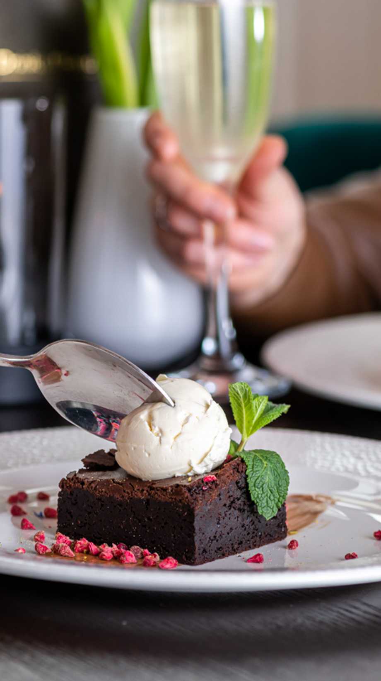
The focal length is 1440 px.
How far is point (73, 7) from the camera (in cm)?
97.1
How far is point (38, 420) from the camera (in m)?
0.76
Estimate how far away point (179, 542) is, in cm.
56.4
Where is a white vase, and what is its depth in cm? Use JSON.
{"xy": [124, 255], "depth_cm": 86.2}
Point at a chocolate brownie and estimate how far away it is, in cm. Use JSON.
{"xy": [166, 511], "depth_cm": 56.7}
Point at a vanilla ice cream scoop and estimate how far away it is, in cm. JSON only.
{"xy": [174, 434], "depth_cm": 57.8}
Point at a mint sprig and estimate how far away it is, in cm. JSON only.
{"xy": [259, 460], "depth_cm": 58.9}
